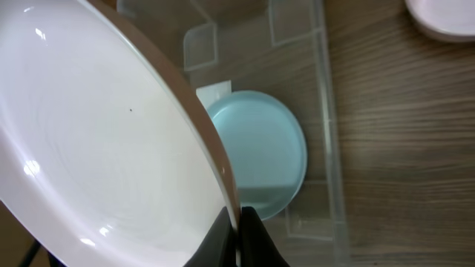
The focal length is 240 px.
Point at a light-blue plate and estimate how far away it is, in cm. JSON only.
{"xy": [261, 151], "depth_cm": 34.7}
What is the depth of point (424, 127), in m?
0.27
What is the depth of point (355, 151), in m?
0.31
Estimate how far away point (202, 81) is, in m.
0.43
